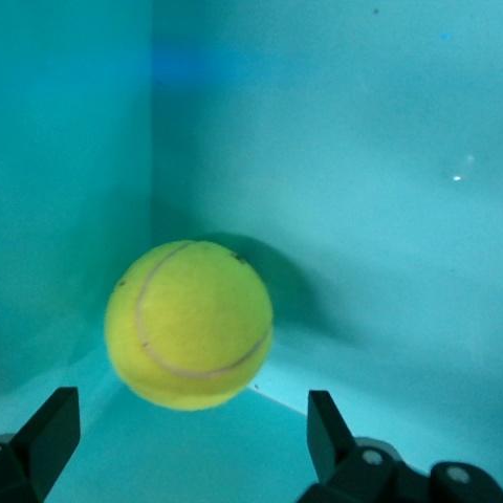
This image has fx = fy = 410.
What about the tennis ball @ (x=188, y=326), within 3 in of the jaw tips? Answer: yes
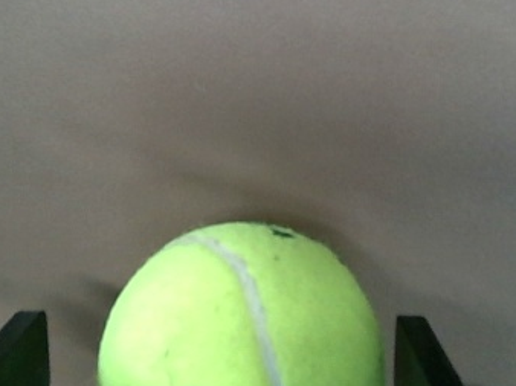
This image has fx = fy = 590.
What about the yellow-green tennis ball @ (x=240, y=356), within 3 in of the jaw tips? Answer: yes
